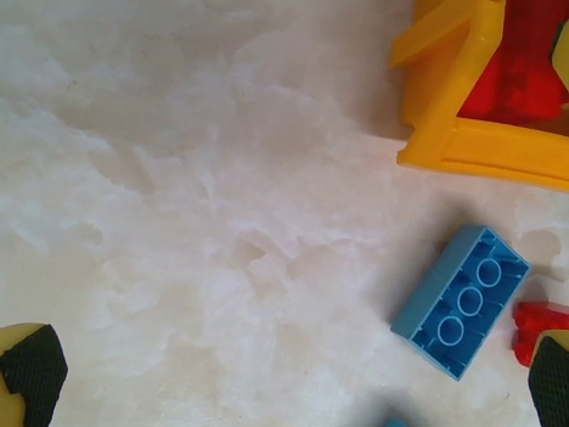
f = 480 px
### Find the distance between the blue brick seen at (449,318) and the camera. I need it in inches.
8 inches

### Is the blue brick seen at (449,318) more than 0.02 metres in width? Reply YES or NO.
YES

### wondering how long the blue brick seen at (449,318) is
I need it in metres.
0.06 metres

